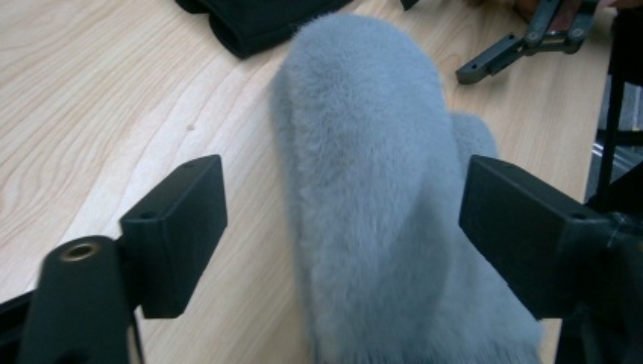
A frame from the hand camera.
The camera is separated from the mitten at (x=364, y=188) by 14.8 centimeters.
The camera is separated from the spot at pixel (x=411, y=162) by 15.8 centimeters.
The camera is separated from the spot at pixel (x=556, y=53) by 27.5 centimeters.
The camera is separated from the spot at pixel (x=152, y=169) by 17.8 centimeters.
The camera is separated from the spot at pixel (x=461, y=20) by 27.6 centimeters.
